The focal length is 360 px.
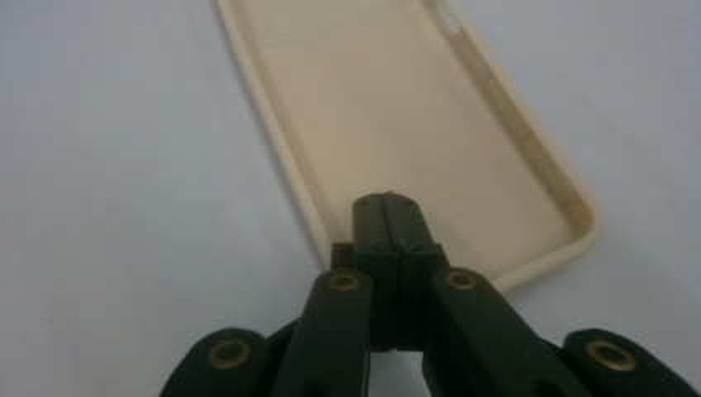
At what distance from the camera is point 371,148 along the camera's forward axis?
0.108m

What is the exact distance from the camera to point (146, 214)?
0.118 m

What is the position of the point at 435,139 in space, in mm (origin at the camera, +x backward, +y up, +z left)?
(-109, 18, -26)

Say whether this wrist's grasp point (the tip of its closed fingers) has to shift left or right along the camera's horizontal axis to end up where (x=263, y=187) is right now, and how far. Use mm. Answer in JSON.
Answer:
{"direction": "left", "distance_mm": 38}

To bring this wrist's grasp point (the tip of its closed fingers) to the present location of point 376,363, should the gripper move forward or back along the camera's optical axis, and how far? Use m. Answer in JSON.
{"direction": "back", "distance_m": 0.023}

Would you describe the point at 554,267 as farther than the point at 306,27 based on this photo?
No

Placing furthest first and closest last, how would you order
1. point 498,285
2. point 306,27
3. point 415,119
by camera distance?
point 306,27 > point 415,119 > point 498,285

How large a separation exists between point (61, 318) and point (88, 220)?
0.030 m

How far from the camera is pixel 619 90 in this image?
0.460 feet

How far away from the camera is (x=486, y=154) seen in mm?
106

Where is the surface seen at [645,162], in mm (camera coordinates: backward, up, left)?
(-130, 13, -108)

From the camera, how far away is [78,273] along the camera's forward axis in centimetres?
11.1

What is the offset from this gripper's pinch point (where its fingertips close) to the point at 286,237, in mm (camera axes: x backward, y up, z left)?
(-2, -6, 29)

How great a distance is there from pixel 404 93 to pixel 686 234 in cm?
10.7

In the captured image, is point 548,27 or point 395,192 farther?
point 548,27

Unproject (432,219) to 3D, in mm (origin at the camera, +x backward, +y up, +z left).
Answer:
(-97, -6, -22)

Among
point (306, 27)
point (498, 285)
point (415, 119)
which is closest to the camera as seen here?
point (498, 285)

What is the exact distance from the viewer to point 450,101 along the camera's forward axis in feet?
0.384

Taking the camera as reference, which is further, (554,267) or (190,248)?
(190,248)

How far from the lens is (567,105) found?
13.7cm

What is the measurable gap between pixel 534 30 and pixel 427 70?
0.062 meters

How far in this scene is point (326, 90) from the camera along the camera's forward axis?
0.389 ft

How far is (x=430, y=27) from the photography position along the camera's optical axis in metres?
0.135

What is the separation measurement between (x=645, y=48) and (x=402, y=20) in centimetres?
10.2

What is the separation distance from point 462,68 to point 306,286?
9.1cm

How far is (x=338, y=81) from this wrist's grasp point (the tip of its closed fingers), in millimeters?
48
